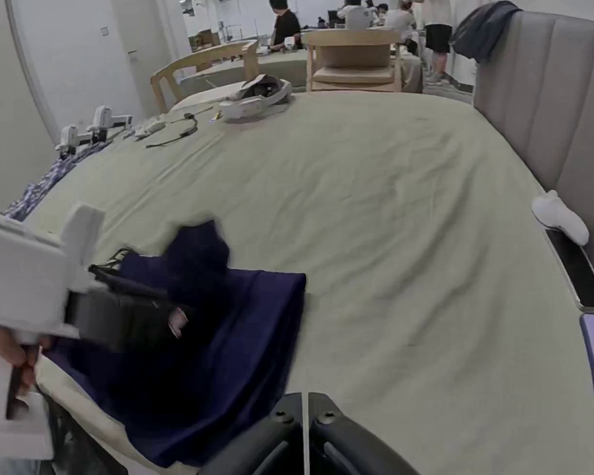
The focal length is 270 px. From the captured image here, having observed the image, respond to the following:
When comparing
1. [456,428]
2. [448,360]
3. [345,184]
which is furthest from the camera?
[345,184]

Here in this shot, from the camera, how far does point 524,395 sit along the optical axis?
17.6cm

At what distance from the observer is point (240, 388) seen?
20.7cm

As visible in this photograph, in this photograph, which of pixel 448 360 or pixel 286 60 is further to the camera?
pixel 286 60

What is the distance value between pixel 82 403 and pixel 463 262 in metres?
0.513

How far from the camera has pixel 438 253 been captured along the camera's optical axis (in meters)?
0.324

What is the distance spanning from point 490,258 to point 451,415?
216 millimetres

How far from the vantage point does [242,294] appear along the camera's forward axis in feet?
0.906

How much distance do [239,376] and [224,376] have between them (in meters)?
0.014

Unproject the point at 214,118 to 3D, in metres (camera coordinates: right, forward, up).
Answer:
(-0.290, 0.895, 0.427)

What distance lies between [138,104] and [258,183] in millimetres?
3101

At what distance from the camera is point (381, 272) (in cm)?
31.5

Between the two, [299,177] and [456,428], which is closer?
[456,428]

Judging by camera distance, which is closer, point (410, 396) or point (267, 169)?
point (410, 396)

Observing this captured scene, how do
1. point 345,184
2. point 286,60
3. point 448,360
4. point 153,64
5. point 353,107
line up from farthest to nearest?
point 153,64 > point 286,60 > point 353,107 > point 345,184 > point 448,360

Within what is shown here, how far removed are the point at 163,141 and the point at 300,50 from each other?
2.504 meters

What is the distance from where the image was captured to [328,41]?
1219mm

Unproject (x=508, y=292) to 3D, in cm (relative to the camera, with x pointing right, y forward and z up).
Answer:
(25.8, 26.5, -5.9)

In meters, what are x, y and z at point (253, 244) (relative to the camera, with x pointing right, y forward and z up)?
(-0.060, 0.378, -0.009)

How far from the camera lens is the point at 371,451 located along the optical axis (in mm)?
58

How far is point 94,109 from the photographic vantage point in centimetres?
203.3

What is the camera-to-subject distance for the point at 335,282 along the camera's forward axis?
31.2 centimetres

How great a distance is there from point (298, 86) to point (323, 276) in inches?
77.96
